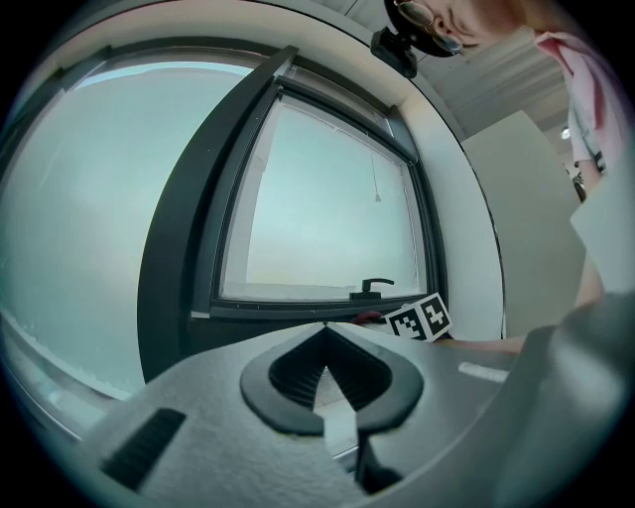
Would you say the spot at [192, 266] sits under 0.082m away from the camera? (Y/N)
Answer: N
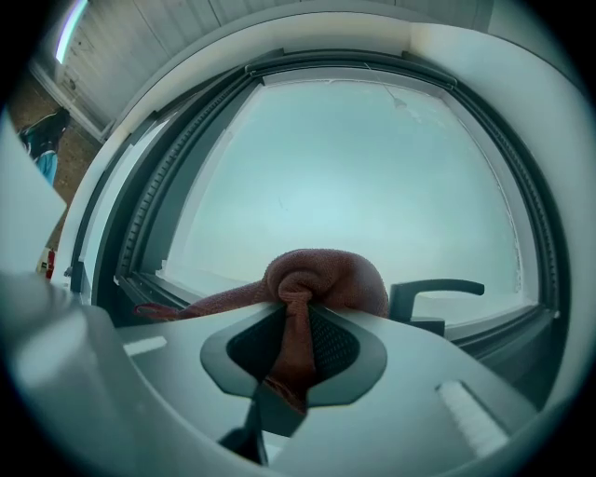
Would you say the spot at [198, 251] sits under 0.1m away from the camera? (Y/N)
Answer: N
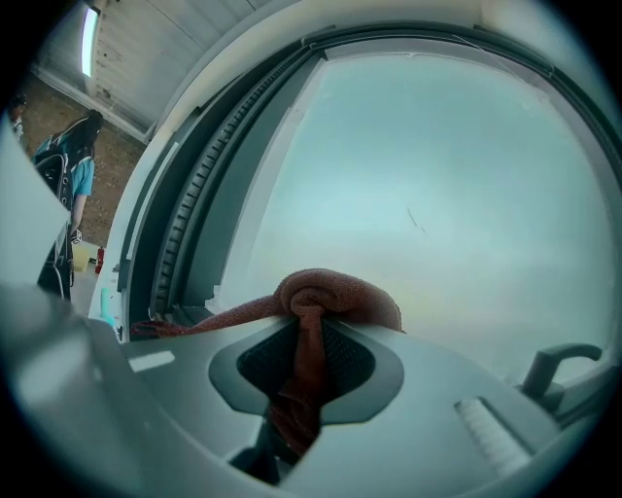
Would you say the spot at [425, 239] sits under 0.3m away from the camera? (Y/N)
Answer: Y
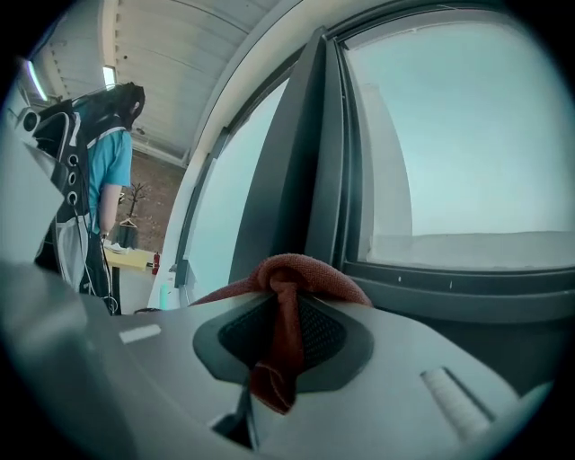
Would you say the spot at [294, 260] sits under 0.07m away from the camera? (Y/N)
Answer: N
